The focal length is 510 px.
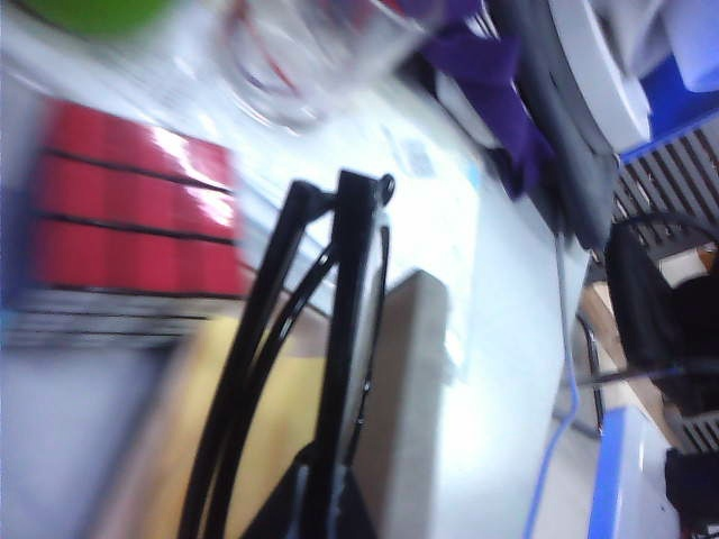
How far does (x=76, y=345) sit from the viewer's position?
0.564 feet

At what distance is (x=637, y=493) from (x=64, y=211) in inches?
17.94

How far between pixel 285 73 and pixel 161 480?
19.7 cm

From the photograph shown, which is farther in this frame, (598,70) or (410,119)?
(598,70)

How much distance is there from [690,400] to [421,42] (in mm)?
1625

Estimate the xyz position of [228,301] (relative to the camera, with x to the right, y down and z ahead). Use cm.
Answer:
(-4.4, 1.0, 15.9)

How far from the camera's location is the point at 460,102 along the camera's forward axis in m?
0.405

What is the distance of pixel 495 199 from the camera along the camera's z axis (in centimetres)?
43.7

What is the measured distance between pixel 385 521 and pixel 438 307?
0.078m

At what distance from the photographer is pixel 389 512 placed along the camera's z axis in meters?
0.142

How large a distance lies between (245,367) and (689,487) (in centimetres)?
47.3

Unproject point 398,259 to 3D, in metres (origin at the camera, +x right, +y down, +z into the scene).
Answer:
(0.017, -0.006, 0.302)

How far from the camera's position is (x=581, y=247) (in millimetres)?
503

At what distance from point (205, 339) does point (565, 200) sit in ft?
1.247

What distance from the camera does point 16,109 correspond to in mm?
189

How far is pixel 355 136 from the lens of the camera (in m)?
0.312

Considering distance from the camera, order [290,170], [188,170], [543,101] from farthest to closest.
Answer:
[543,101] > [290,170] > [188,170]

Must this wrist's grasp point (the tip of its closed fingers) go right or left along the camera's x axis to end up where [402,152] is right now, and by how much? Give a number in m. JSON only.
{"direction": "right", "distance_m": 0.032}

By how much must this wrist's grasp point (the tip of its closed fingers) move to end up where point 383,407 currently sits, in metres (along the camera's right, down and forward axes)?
(0.014, 0.007, 0.075)

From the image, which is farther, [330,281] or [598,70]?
[598,70]

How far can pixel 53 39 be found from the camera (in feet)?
0.678

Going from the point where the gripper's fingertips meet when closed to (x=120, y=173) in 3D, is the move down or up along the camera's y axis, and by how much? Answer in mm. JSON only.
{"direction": "up", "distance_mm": 66}

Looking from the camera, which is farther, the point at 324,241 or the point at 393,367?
the point at 324,241

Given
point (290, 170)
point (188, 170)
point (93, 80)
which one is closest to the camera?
point (188, 170)

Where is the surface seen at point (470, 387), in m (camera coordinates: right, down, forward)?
(0.063, 0.073, 0.318)

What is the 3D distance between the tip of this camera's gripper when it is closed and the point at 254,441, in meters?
0.121

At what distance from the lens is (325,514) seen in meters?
0.083
